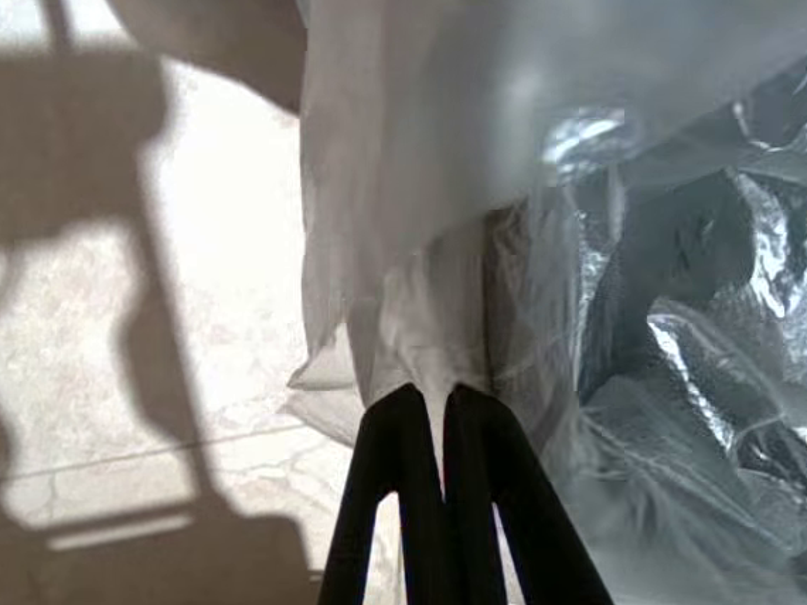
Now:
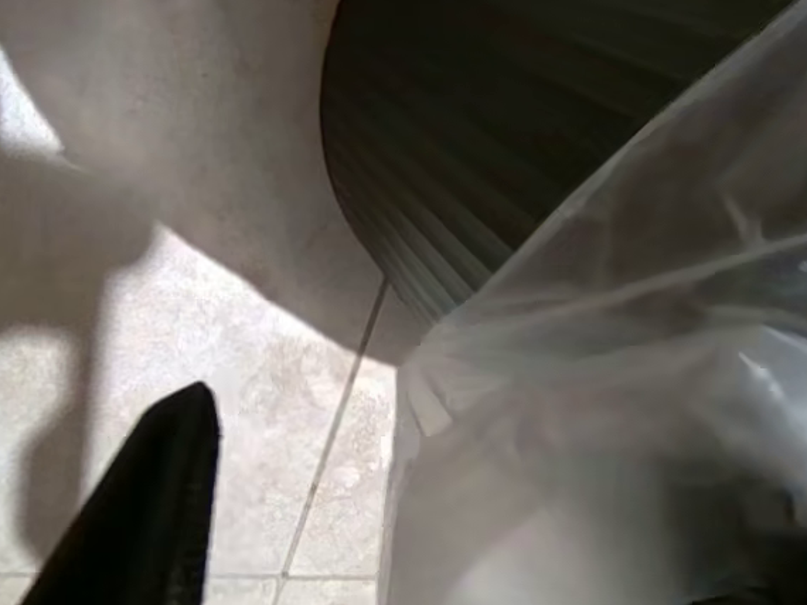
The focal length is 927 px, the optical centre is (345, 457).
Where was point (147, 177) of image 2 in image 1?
[142, 40]
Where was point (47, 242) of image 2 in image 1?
[70, 134]
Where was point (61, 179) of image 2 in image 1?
[63, 66]
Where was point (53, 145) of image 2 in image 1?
[41, 35]
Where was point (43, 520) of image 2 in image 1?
[159, 398]
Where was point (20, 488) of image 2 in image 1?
[128, 373]
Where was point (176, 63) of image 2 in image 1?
out of view
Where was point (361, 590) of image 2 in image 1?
hidden
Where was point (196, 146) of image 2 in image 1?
out of view
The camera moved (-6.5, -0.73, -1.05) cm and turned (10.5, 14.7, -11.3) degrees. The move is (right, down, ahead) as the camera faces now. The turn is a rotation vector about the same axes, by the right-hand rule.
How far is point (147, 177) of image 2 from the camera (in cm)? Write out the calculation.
Same point in image 1: (142, 40)
Lens distortion: small
Corrected for the turn = (142, 40) rotated by (-10.5, -14.7, 11.3) degrees = (-29, 151)
Parallax in x = -29 - 147 = -176 px
Pixels from centre = -29 - 345 = -374 px
Depth = (focal length × move right - pixels from centre × move ahead) / parallax = (927 × (-6.5) - (-374) × (-1.05)) / (-176) = (-6025.5 - 392.7) / (-176) = -6418.2 / (-176) = 36.5 cm
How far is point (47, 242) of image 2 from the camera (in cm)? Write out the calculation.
Same point in image 1: (70, 134)
Lens distortion: small
Corrected for the turn = (70, 134) rotated by (-10.5, -14.7, 11.3) degrees = (-132, 218)
Parallax in x = -132 - 47 = -179 px
Pixels from centre = -132 - 345 = -477 px
Depth = (focal length × move right - pixels from centre × move ahead) / parallax = (927 × (-6.5) - (-477) × (-1.05)) / (-179) = (-6025.5 - 500.85) / (-179) = -6526.35 / (-179) = 36.5 cm
